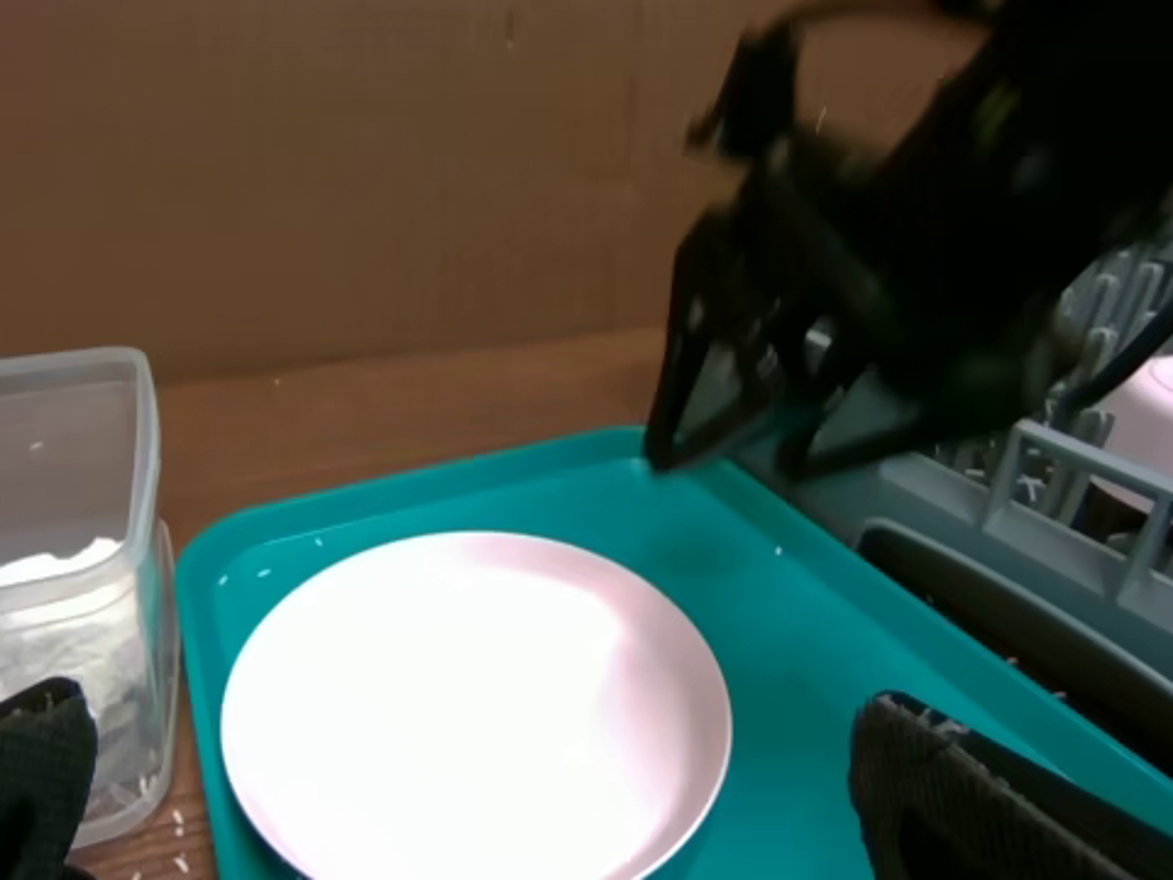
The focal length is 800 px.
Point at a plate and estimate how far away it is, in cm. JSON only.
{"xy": [477, 724], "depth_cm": 30.2}
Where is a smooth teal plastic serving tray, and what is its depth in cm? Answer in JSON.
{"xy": [824, 639], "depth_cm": 34.7}
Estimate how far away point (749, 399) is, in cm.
22.7
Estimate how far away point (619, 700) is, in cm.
30.9
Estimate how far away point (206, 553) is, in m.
0.382
